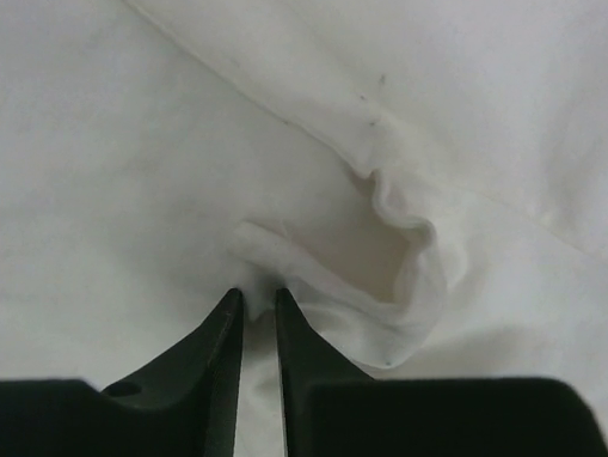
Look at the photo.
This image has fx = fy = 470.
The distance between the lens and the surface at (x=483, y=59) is 12.1 cm.
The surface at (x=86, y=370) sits 15.5 cm from the camera.
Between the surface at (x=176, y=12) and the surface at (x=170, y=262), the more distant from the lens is the surface at (x=170, y=262).
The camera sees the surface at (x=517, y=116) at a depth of 13.0 cm.
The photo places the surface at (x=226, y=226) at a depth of 13.7 cm.
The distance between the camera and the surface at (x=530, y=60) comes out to 12.4 cm.
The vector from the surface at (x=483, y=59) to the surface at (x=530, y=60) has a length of 1.3 cm.
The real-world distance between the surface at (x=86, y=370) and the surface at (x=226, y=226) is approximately 7.3 cm.
